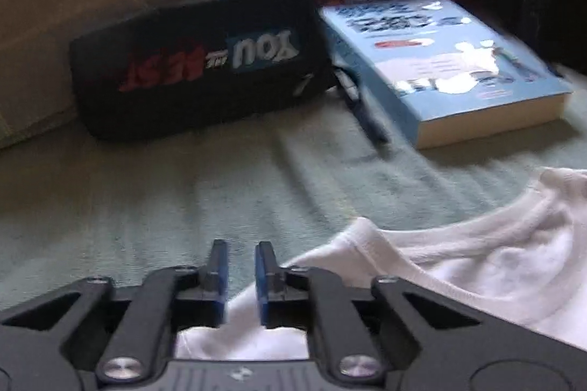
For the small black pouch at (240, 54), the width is 9.8 cm.
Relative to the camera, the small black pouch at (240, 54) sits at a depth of 30.4 cm.
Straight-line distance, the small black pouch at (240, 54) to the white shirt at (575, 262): 28.3 cm.
